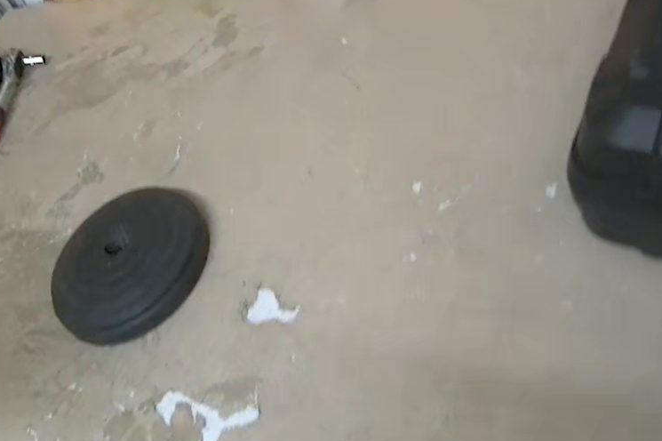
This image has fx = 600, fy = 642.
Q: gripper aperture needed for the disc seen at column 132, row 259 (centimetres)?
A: 10.9 cm
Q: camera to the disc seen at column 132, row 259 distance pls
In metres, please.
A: 0.377 m
